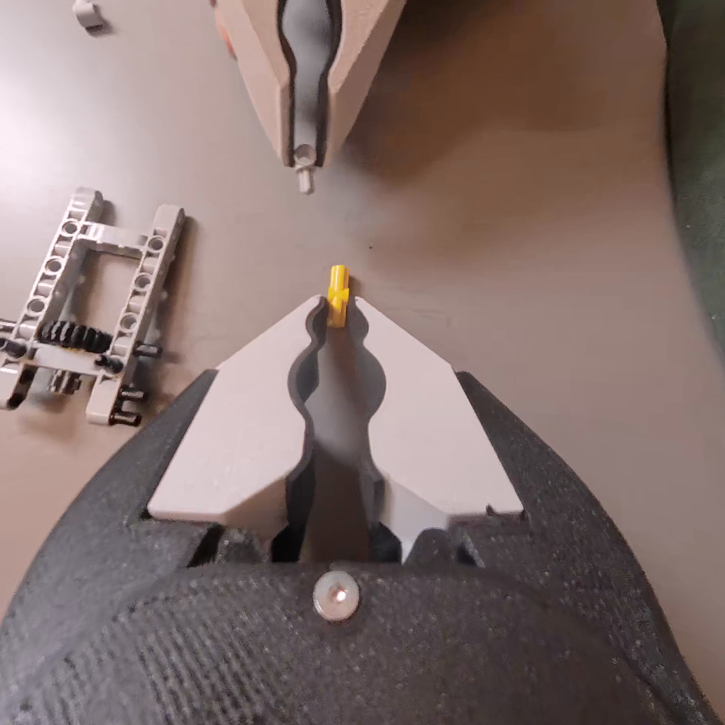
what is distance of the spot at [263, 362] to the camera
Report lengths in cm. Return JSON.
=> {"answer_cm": 9.7}
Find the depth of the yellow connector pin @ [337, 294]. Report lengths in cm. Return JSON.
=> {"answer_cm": 14.8}
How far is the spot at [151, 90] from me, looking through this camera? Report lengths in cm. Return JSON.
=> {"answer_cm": 15.1}
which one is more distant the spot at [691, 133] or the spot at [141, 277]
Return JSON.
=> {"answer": "spot at [691, 133]"}
